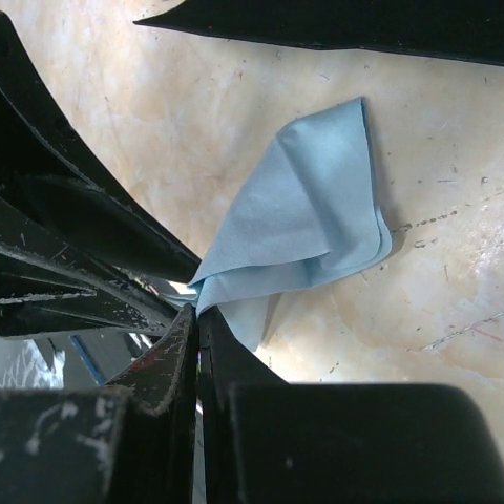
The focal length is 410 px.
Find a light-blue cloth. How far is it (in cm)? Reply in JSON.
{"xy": [302, 226], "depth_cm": 15.2}
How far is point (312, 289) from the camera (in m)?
0.174
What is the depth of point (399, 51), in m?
0.116
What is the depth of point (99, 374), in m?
0.297
